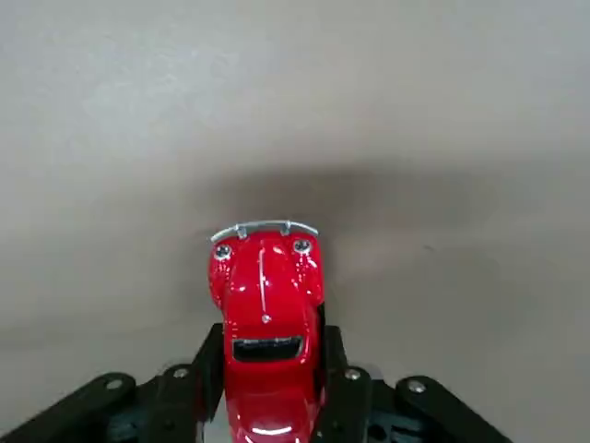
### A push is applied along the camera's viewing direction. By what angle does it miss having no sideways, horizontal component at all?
approx. 13 degrees

